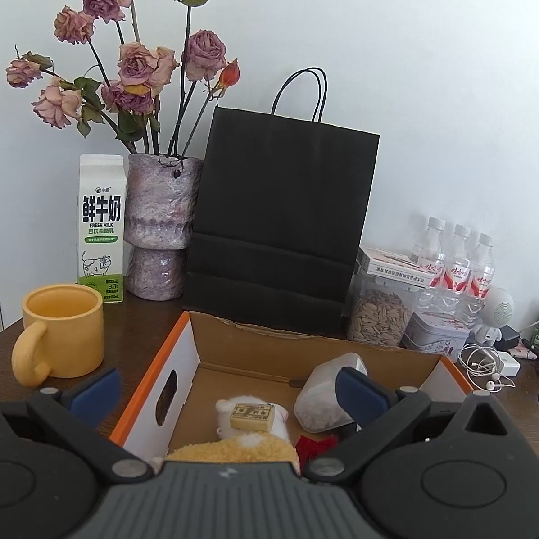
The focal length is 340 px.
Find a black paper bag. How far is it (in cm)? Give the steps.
Position in the image: (281, 230)
Opposite edges: (195, 206), (361, 238)
Apparent size = √((361 − 195)² + (238 − 206)²) = 169 px
True size ≈ 25.2 cm
Distance = focal length × true size ÷ apparent size = 340 × 25.2 ÷ 169 = 50.7 cm
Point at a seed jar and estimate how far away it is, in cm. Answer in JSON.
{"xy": [380, 320], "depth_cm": 49.5}
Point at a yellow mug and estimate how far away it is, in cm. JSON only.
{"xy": [62, 336], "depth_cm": 31.0}
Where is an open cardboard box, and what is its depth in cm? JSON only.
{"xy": [182, 347], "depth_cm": 33.9}
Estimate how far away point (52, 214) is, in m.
0.659
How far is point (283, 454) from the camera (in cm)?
21.1
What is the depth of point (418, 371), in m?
0.365
